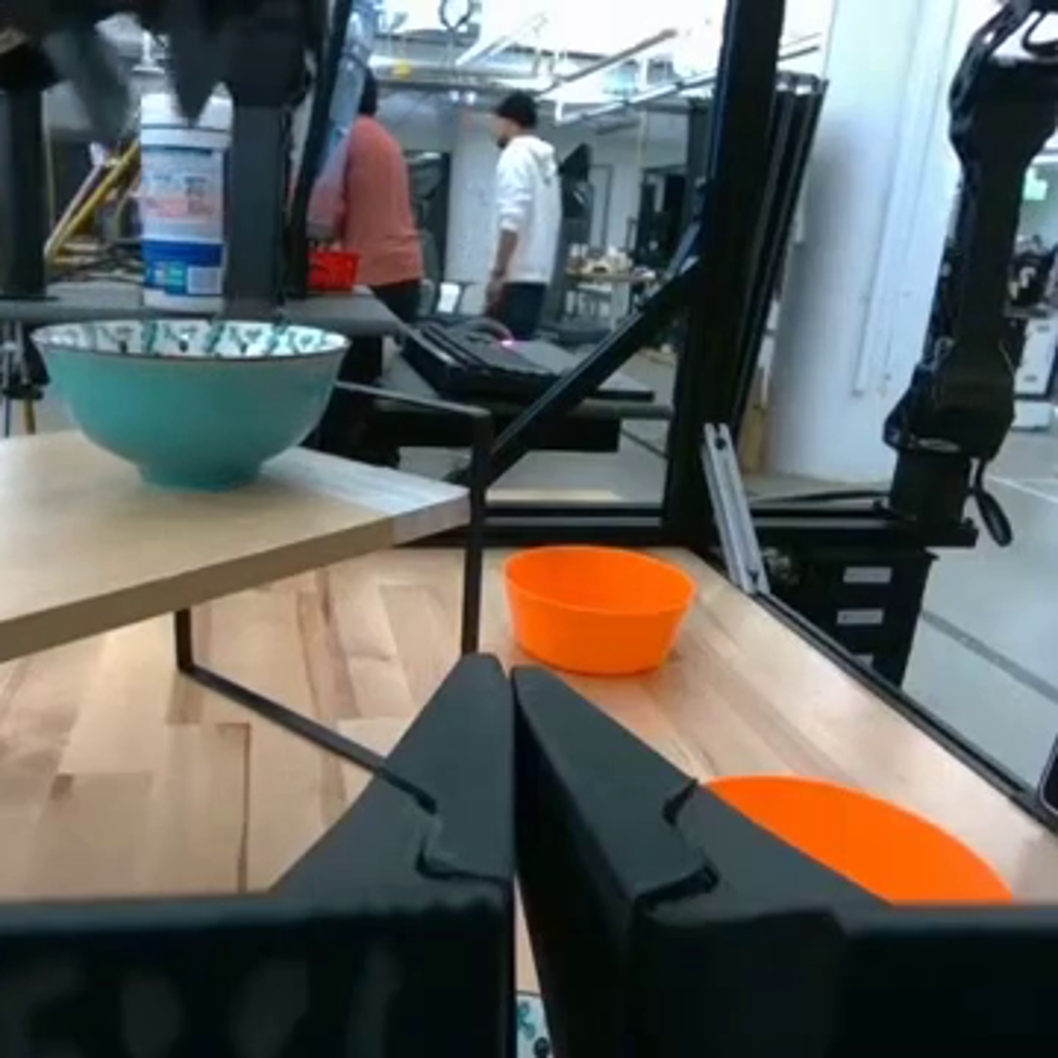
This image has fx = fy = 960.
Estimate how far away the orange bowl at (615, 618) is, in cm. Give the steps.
Physical size: about 10.0 cm
Edges: (512, 611), (686, 611)
Size in the image = 686 - 512 = 174 px
Distance from the camera = focal length * physical size / size in the image = 960 * 10.0 / 174 = 55.2 cm
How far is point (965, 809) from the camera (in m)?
0.427
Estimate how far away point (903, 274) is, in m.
2.951
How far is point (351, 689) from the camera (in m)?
0.516
